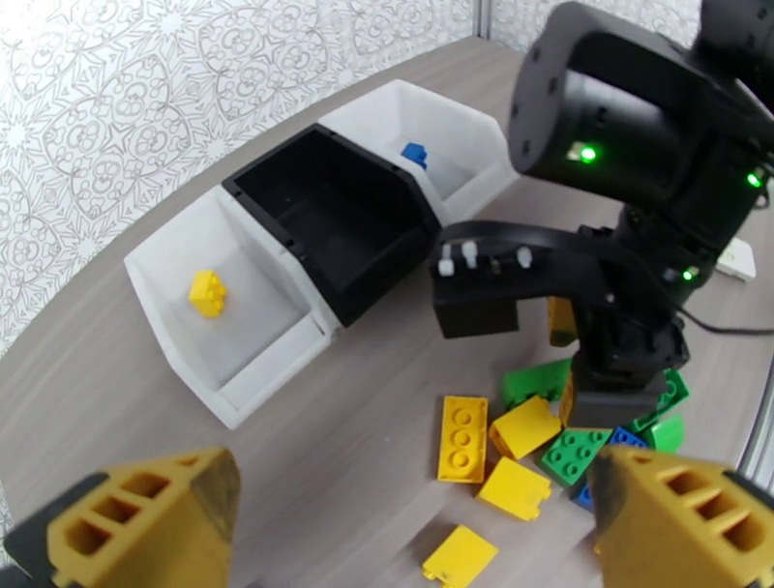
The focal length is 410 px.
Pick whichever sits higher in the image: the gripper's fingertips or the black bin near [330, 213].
The black bin near [330, 213]
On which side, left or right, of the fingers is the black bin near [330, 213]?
Left
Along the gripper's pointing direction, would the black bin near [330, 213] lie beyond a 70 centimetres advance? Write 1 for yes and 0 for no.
0
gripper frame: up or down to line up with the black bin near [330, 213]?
Down
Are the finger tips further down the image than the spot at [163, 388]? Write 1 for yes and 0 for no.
1
